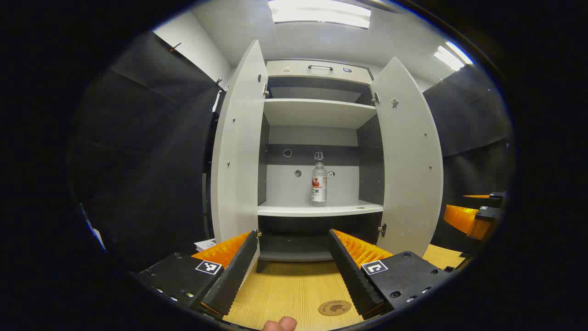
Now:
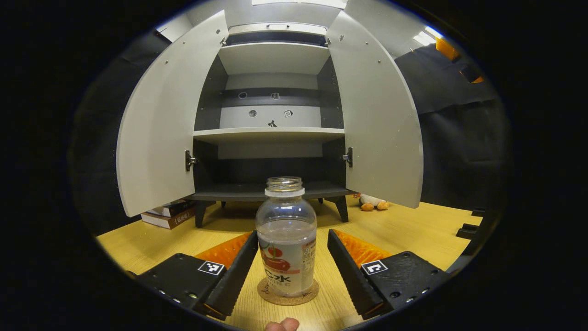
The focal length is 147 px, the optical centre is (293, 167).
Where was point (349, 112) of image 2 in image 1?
[389, 194]
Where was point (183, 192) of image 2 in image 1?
[253, 262]
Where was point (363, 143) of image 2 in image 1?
[396, 225]
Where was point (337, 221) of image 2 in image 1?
hidden
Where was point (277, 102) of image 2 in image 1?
[321, 162]
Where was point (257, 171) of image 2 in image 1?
[301, 227]
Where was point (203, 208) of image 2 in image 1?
[263, 266]
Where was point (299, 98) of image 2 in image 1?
[341, 157]
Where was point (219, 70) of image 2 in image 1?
[263, 126]
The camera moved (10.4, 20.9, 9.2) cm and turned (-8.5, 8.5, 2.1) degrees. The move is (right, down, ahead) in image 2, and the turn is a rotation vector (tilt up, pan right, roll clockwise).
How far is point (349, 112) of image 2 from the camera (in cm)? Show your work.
In image 1: (389, 194)
Lens distortion: too large to triangulate
Depth by eye: about 38.3 cm
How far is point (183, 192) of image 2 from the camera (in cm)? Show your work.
In image 1: (253, 262)
Lens distortion: too large to triangulate
Depth by eye: about 27.7 cm
